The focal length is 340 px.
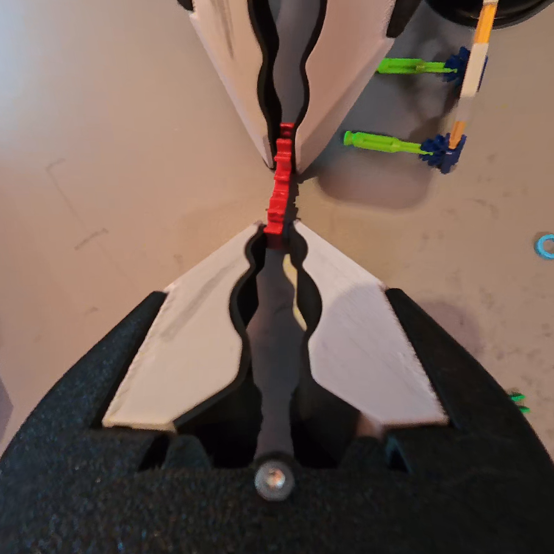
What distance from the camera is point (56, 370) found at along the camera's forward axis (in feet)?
0.540

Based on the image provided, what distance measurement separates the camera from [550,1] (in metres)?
0.143

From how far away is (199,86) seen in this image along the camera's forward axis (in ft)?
0.556

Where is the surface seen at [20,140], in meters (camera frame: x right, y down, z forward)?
(-0.139, -0.075, 0.184)

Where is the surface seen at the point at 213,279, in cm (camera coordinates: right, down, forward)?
(-1.8, 0.0, 10.0)

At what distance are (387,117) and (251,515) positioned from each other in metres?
0.156

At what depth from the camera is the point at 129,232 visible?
0.167 meters

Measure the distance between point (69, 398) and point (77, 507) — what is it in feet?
0.075

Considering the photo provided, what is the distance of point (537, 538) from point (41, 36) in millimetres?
282

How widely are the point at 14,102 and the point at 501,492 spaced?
26.0 cm

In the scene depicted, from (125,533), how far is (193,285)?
0.060 m

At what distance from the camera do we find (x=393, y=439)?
0.203 ft

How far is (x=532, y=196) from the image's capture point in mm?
136

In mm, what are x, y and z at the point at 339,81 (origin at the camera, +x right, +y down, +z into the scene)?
(20, -63, 106)

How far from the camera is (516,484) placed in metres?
0.056

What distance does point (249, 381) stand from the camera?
0.073m

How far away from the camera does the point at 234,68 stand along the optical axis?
11.2 centimetres
